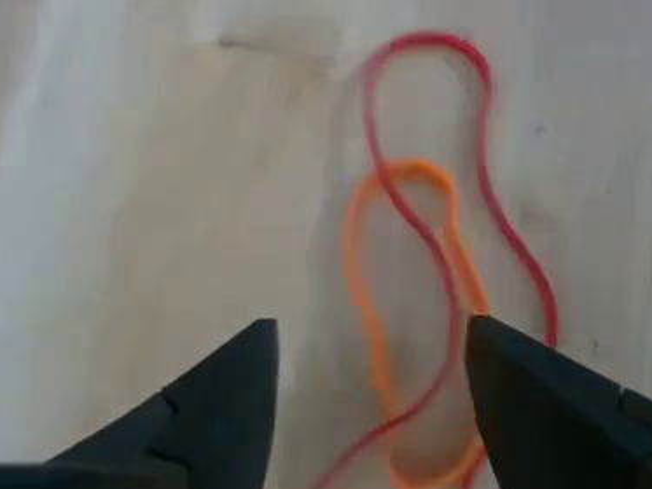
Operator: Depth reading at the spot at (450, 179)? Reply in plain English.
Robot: Measured from the camera, the spot at (450, 179) is 5.6 inches away.
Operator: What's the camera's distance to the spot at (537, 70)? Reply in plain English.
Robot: Along the camera's viewing axis, the spot at (537, 70) is 5.7 inches out.
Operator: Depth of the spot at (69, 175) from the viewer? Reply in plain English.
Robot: Measured from the camera, the spot at (69, 175) is 6.1 inches away.
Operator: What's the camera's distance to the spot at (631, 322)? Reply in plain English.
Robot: The estimated depth of the spot at (631, 322) from the camera is 5.0 inches.
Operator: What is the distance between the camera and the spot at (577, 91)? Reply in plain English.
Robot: The range from the camera to the spot at (577, 91) is 5.6 inches.
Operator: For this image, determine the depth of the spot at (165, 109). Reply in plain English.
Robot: From the viewpoint of this photo, the spot at (165, 109) is 6.2 inches away.
